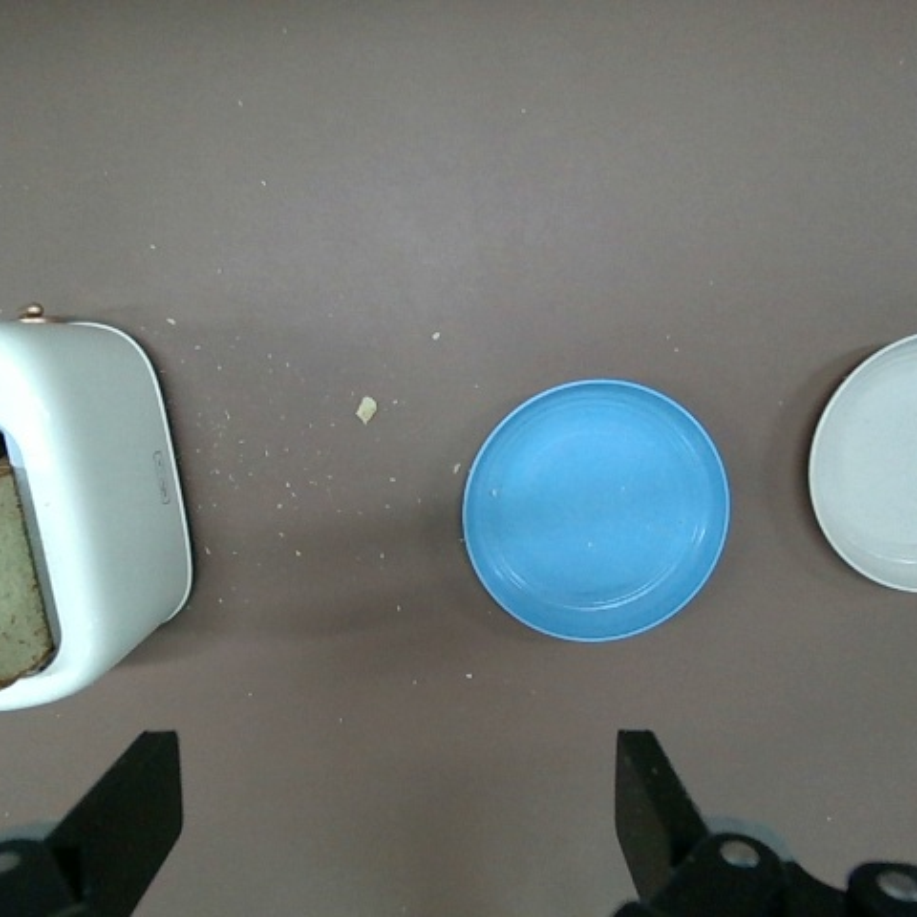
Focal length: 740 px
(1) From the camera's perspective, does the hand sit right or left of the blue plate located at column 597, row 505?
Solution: left
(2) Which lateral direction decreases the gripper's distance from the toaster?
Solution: left
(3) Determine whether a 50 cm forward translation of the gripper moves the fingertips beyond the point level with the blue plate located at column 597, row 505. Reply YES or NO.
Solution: YES
